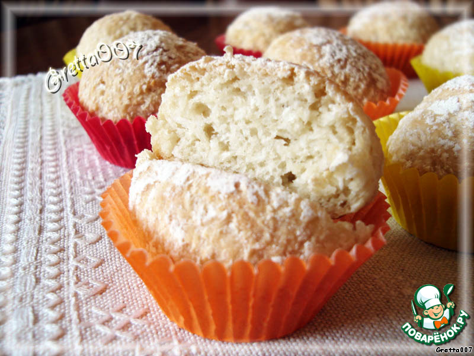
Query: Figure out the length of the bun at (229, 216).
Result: It comes to about 5.8 centimeters.
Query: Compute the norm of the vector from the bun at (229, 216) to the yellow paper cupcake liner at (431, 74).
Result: They're about 18.6 centimeters apart.
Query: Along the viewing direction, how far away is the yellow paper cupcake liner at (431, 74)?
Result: 32.0 centimeters.
